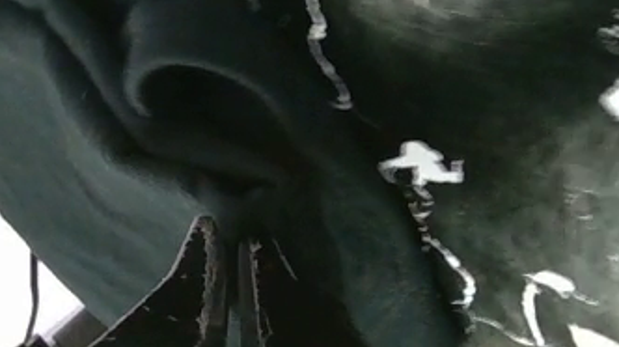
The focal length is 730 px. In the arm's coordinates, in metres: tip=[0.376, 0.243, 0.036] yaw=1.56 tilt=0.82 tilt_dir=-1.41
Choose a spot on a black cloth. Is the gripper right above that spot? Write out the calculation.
Black cloth: at (40, 62)
Going straight down, the gripper lands at: (321, 154)
Gap right in the image ~ -0.068 m
Gap up in the image ~ -0.005 m (as if seen from straight overhead; perspective puts the point's pixel above the landing spot)
Image right, in the arm's axes = (cos(yaw), sin(yaw)) = (cos(1.56), sin(1.56)) = (0.011, 1.000)
Image up, in the arm's axes = (-sin(yaw), cos(yaw)) = (-1.000, 0.011)
Move = gap right * image right + gap up * image up = -0.068 * (0.011, 1.000) + (-0.005) * (-1.000, 0.011) = (0.004, -0.068) m
Goal = tip + move = (0.376, 0.243) + (0.004, -0.068) = (0.380, 0.175) m
Length of the move = sqrt(0.004**2 + (-0.068)**2) = 0.068 m
Lined up (within 0.02 m)? 0.068 >= 0.02, so no
